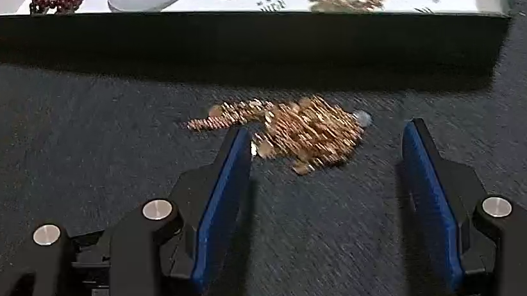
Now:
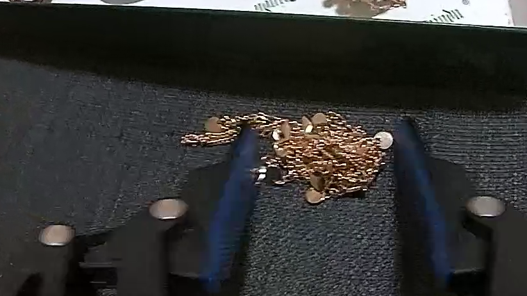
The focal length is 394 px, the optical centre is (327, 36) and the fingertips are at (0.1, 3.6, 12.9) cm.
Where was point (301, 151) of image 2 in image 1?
[288, 128]
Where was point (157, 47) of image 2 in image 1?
[167, 49]
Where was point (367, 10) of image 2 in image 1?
[348, 11]
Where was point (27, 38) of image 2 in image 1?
[48, 49]
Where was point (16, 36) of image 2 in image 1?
[37, 49]
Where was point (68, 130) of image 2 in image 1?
[87, 127]
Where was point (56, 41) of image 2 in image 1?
[75, 51]
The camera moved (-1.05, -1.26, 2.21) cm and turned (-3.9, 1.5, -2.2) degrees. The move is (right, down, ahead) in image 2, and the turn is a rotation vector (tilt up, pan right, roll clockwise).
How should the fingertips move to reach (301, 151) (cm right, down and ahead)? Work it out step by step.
Match in image 1: (288, 128)
Lens distortion: small
Without the rotation = (288, 128) rotated by (3.9, -1.5, 2.2) degrees = (275, 99)
Disparity in y = 99 - 151 = -52 px
Pixels from centre = 99 - 36 = 63 px
Depth = (focal length · move down - pixels from centre · move ahead) / disparity = (394 · (-1.26) - 63 · 2.21) / (-52) = (-496.44 - 139.23) / (-52) = -635.67 / (-52) = 12.2 cm
Right of the camera = (x - centre x) · depth / focal length = (301 - 327) · 12.2 / 394 = -0.8 cm
Down from the camera = (y - centre y) · depth / focal length = (151 - 36) · 12.2 / 394 = 3.6 cm
Offset = (right, down, depth) - fingertips = (-0.8, 3.6, 12.2) - (0.1, 3.6, 12.9) = (-0.9, 0.0, -0.7) cm
Between the fingers? yes
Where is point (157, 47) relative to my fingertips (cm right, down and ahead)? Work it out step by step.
Match in image 1: (167, 49)
Lens distortion: noticeable, but triangulation still works here
Without the rotation = (167, 49) rotated by (3.9, -1.5, 2.2) degrees = (155, 16)
Disparity in y = 16 - 47 = -31 px
Pixels from centre = 16 - 36 = -20 px
Depth = (focal length · move down - pixels from centre · move ahead) / disparity = (394 · (-1.26) - (-20) · 2.21) / (-31) = (-496.44 - (-44.2)) / (-31) = -452.24 / (-31) = 14.6 cm
Right of the camera ≈ -6.8 cm
Down from the camera ≈ 0.5 cm
Offset = (right, down, depth) - fingertips = (-6.8, 0.5, 14.6) - (0.1, 3.6, 12.9) = (-6.9, -3.1, 1.7) cm
Between the fingers? no
